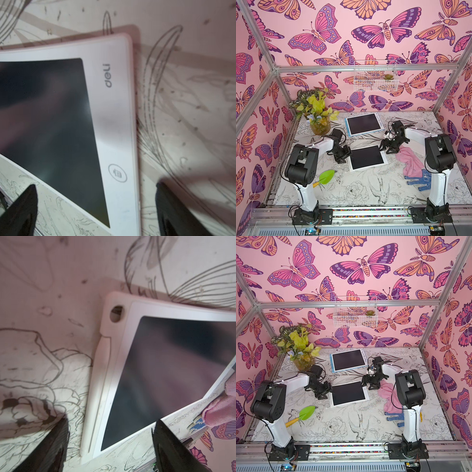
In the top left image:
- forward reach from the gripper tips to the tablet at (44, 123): 5.6 centimetres
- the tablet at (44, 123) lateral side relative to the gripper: left
